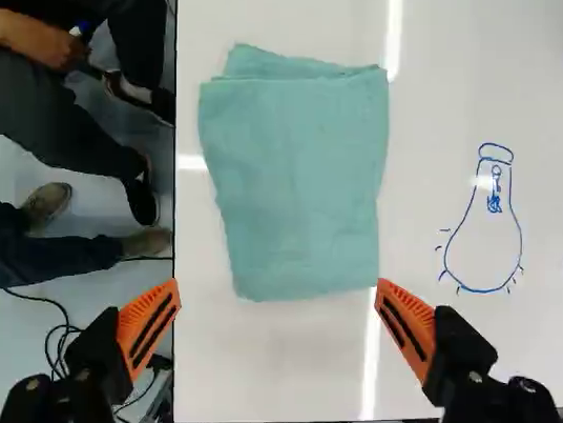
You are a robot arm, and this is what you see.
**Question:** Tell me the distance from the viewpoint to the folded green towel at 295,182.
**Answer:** 10.0 inches

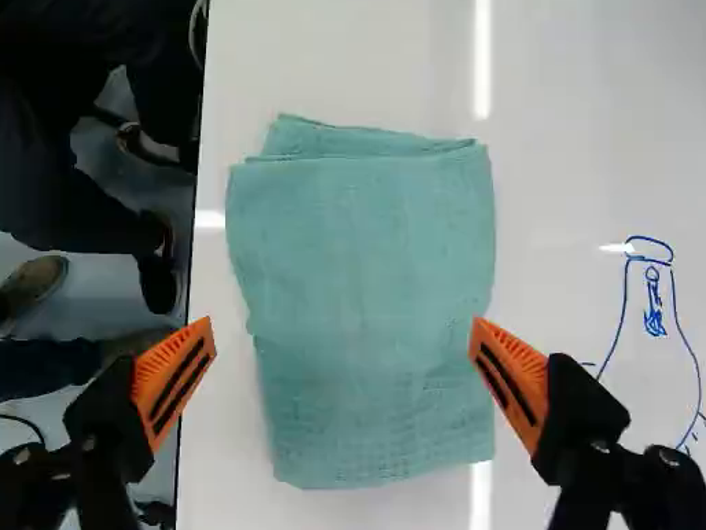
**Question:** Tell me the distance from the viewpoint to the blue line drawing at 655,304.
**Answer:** 10.5 inches

